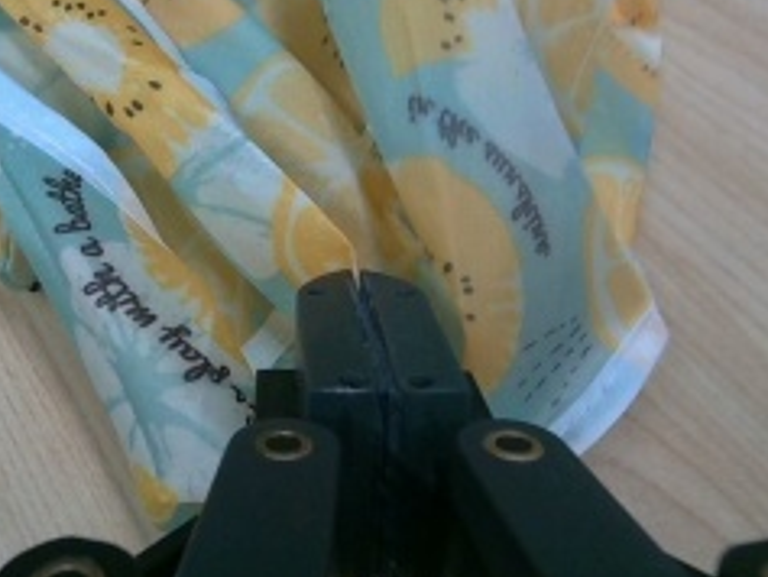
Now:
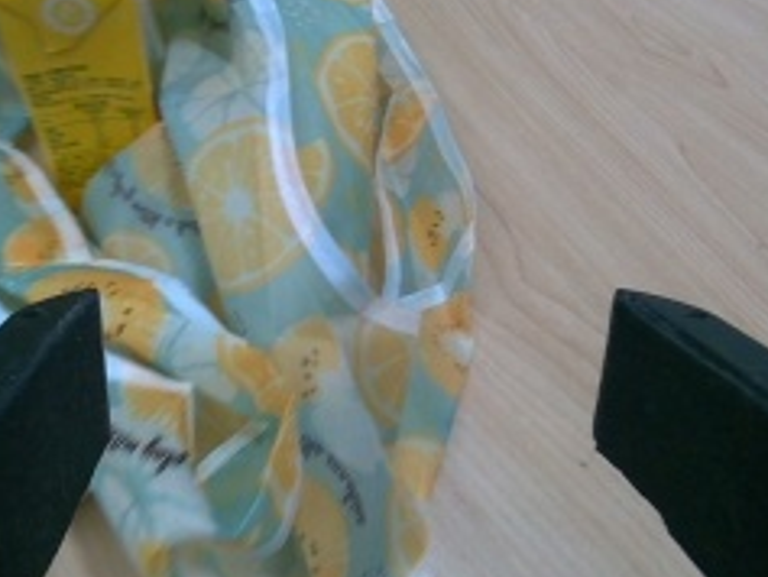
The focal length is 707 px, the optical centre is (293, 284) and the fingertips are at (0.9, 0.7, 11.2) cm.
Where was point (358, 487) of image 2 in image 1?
[536, 196]
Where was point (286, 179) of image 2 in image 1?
out of view
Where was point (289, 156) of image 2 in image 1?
out of view
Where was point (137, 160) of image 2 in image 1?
out of view
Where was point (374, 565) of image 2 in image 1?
[565, 320]
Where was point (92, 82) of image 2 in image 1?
out of view
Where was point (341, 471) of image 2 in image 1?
[509, 169]
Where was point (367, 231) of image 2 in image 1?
out of view
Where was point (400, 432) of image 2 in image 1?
[582, 147]
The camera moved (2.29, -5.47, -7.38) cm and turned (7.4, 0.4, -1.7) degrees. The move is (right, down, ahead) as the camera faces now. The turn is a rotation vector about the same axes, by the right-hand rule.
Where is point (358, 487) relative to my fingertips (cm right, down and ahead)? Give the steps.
Same point in image 1: (536, 196)
Lens distortion: small
Corrected for the turn = (536, 196) rotated by (-7.4, -0.4, 1.7) degrees = (530, 295)
Shift in y = 295 − 487 = -192 px
Pixels from centre = 295 − 284 = 11 px
Depth = (focal length × move down − pixels from centre × move ahead) ÷ shift = (707 × (-5.47) − 11 × (-7.38)) ÷ (-192) = (-3867.29 − (-81.18)) ÷ (-192) = -3786.11 ÷ (-192) = 19.7 cm
Right of the camera = (x − centre x) × depth ÷ focal length = (358 − 293) × 19.7 ÷ 707 = 1.8 cm
Down from the camera = (y − centre y) × depth ÷ focal length = (487 − 284) × 19.7 ÷ 707 = 5.7 cm
From the fingertips = (right, down, depth) − fingertips = (1.8, 5.7, 19.7) − (0.9, 0.7, 11.2) = (0.9, 5.0, 8.5) cm
Between the fingers? no
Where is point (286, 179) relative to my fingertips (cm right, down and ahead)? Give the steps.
Same point in image 1: out of view, so can't triangulate
Estimated depth ≈ 20.0 cm
Right of the camera = (x − centre x) × depth ÷ focal length = (286 − 293) × 20.0 ÷ 707 = -0.2 cm
Down from the camera = (y − centre y) × depth ÷ focal length = (179 − 284) × 20.0 ÷ 707 = -3.0 cm
From the fingertips = (right, down, depth) − fingertips = (-0.2, -3.0, 20.0) − (0.9, 0.7, 11.2) = (-1.1, -3.7, 8.8) cm
Between the fingers? no
